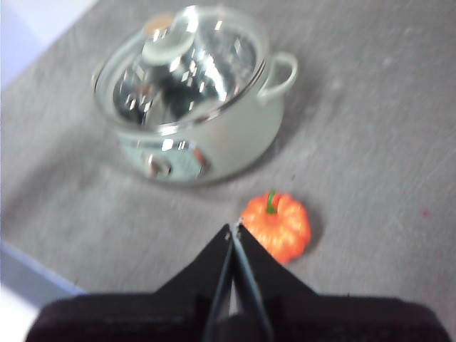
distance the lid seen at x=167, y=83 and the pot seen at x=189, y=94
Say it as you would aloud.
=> forty-one millimetres
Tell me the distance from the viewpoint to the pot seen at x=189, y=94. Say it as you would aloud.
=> five hundred forty-two millimetres
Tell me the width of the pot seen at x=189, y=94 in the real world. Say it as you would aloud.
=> two hundred forty millimetres
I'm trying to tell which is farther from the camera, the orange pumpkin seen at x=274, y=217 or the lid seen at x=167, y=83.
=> the lid
